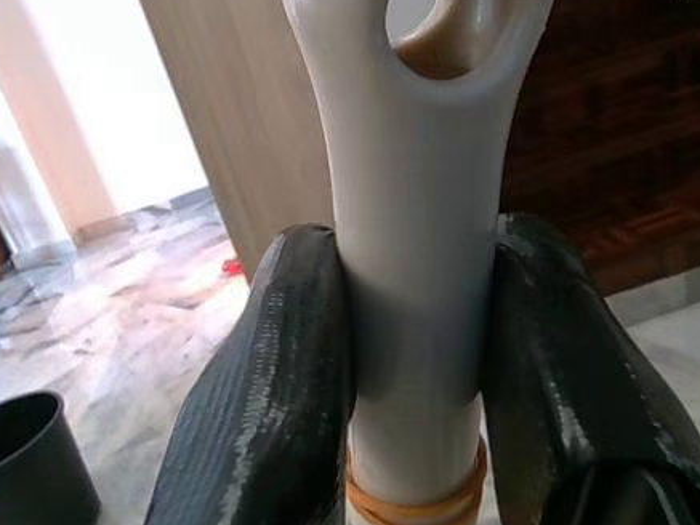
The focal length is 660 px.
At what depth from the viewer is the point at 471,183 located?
0.073 metres

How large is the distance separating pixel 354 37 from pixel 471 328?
0.131 feet

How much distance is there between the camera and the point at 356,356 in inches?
3.48

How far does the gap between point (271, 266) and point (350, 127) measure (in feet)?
0.070

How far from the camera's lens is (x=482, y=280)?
0.081m

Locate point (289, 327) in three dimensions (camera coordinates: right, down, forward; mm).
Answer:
(-6, 7, 68)

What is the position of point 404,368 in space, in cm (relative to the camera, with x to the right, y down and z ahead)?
(0.7, 1.4, 8.6)

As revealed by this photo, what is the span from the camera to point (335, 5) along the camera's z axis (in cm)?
6.2

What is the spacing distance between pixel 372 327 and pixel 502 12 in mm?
41

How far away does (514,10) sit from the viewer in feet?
0.221

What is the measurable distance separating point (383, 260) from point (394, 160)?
1.3 centimetres

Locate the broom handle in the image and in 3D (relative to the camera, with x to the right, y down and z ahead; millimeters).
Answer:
(414,159), at (7, -11, 69)

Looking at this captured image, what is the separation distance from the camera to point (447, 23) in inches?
2.84

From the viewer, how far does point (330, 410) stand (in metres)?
0.064

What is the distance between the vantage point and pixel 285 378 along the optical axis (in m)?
0.063
